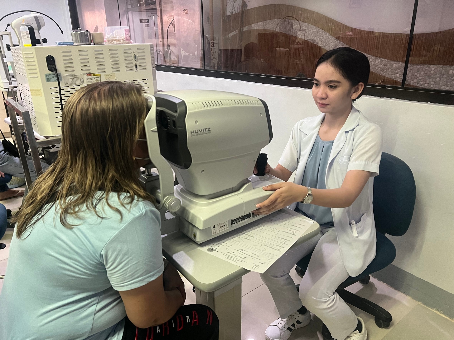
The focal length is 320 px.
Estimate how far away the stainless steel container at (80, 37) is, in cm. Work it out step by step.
Edge pixels: (71, 36), (91, 36)
Real size ≈ 11.3 cm
Size in the image = 91 - 71 = 20 px
Distance = focal length × real size / size in the image = 320 × 11.3 / 20 = 180.8 cm
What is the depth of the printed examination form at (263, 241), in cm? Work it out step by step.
Edge pixels: (199, 248), (313, 221)
Real size ≈ 35.7 cm
Size in the image = √((313 - 199)² + (248 - 221)²) = 117 px
Distance = focal length × real size / size in the image = 320 × 35.7 / 117 = 97.6 cm
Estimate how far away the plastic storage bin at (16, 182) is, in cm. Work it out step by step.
Edge pixels: (6, 184), (25, 178)
Real size ≈ 19.0 cm
Size in the image = √((25 - 6)² + (184 - 178)²) = 20 px
Distance = focal length × real size / size in the image = 320 × 19.0 / 20 = 304.0 cm
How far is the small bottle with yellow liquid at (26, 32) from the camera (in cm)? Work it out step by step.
Edge pixels: (23, 19), (28, 46)
Real size ≈ 15.3 cm
Size in the image = √((28 - 23)² + (46 - 19)²) = 27 px
Distance = focal length × real size / size in the image = 320 × 15.3 / 27 = 181.3 cm
